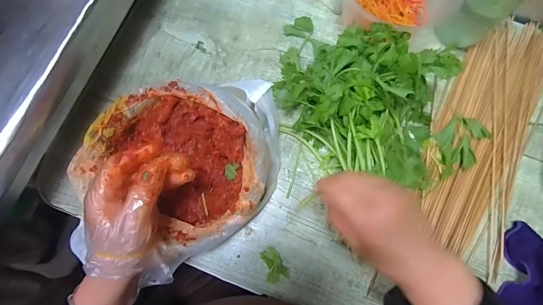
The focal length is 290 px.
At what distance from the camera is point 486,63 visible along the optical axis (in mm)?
464

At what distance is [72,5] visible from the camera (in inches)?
13.68

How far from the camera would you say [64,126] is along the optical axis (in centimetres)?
42.4

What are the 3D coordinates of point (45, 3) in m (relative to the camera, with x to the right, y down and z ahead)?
(-0.263, -0.173, 0.339)

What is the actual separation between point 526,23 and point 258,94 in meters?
0.482

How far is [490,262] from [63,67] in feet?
1.990

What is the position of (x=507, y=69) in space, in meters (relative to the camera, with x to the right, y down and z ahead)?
(0.375, -0.131, 0.462)

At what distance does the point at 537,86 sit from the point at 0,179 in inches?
29.28

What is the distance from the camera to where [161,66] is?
1.515 feet

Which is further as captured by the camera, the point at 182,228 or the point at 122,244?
the point at 182,228

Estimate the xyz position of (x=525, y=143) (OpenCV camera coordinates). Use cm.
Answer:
(38.5, -1.3, 44.1)

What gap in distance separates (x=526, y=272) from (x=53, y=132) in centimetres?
64.1

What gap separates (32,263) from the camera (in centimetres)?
83.9

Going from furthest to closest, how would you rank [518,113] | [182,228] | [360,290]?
[518,113], [360,290], [182,228]

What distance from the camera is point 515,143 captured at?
43.9cm

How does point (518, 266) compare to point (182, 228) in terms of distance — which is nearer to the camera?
point (182, 228)

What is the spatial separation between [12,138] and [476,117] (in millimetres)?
610

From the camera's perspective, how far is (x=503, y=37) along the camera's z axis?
474mm

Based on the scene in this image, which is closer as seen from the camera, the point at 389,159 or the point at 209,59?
the point at 389,159

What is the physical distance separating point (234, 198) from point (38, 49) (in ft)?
0.919

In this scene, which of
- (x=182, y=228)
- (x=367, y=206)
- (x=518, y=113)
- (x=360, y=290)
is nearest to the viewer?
(x=367, y=206)

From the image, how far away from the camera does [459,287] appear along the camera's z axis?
0.841 feet

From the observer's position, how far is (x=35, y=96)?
328 mm
